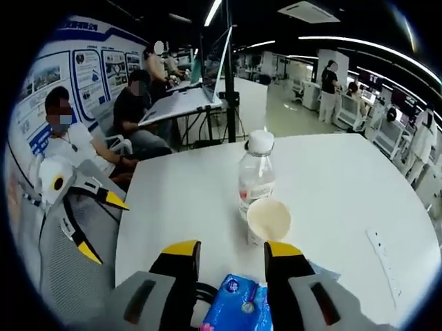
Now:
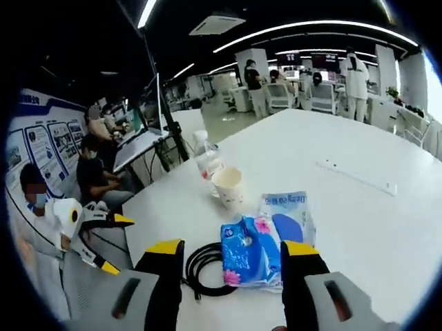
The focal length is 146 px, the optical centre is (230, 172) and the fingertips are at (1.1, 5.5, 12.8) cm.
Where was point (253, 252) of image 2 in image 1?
[246, 322]
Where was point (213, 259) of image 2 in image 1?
[201, 298]
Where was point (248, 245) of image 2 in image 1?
[245, 312]
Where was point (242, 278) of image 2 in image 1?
out of view
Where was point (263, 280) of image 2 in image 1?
out of view
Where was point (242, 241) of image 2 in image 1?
[242, 304]
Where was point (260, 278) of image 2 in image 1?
out of view
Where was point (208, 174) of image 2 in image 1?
[248, 196]
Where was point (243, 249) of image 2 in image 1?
[238, 313]
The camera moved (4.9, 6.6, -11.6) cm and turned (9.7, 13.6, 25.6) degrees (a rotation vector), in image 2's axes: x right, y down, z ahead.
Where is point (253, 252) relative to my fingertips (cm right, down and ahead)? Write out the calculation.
Same point in image 1: (246, 322)
Lens distortion: too large to triangulate
Depth by eye ~ 21.1 cm
Right of the camera ~ 3.9 cm
Down from the camera ~ 12.9 cm
Offset = (right, down, depth) - fingertips = (3.9, 12.9, 21.1) - (1.1, 5.5, 12.8) = (2.8, 7.4, 8.3) cm
Between the fingers? no
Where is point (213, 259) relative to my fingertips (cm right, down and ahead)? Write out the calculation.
Same point in image 1: (201, 298)
Lens distortion: too large to triangulate
Depth by eye ~ 23.8 cm
Right of the camera ~ -3.1 cm
Down from the camera ~ 16.3 cm
Offset = (right, down, depth) - fingertips = (-3.1, 16.3, 23.8) - (1.1, 5.5, 12.8) = (-4.2, 10.8, 11.0) cm
Between the fingers? no
